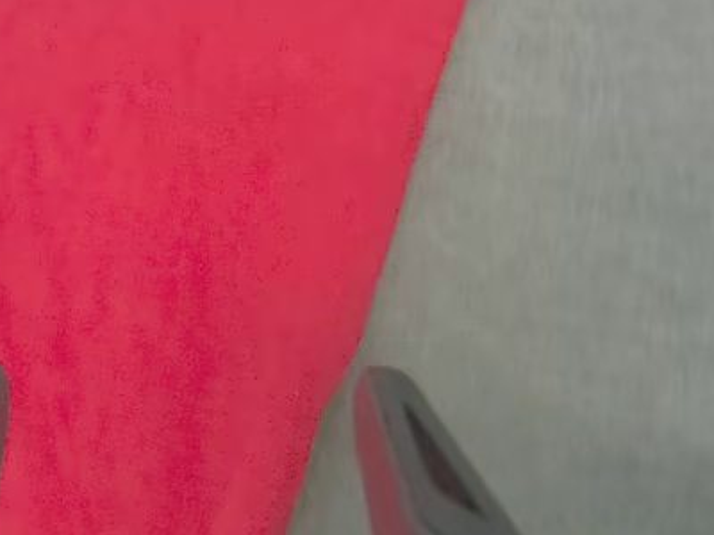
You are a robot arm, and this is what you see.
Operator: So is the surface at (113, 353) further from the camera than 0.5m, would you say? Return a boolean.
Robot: false
